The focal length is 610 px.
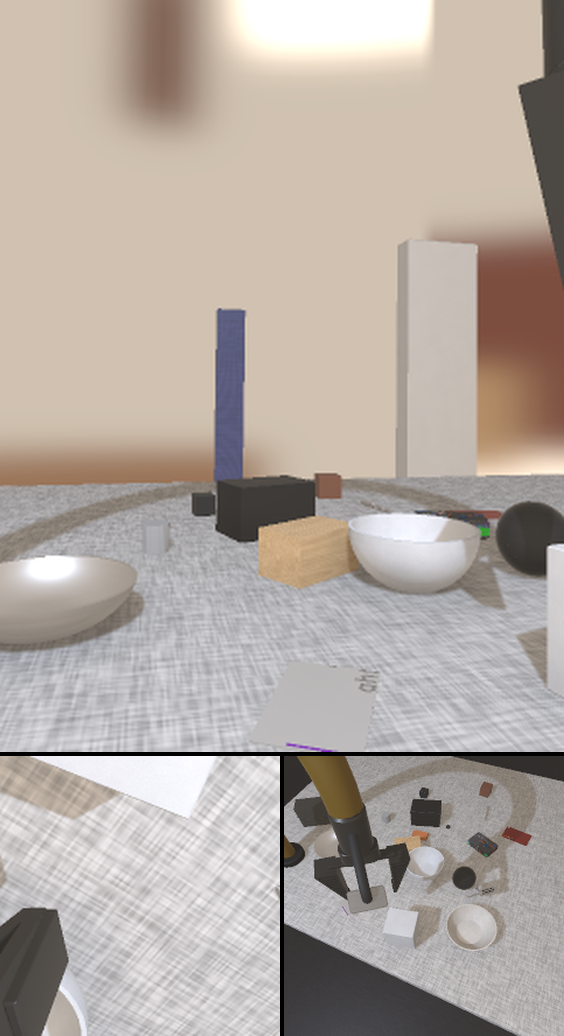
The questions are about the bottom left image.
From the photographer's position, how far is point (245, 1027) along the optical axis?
1.341ft

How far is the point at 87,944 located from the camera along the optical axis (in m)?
0.383

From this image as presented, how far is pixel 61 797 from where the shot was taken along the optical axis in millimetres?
332

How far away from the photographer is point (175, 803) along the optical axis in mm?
240

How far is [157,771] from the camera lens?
23.3 cm

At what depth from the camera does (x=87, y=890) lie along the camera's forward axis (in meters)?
0.362

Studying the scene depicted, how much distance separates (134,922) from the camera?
371 mm
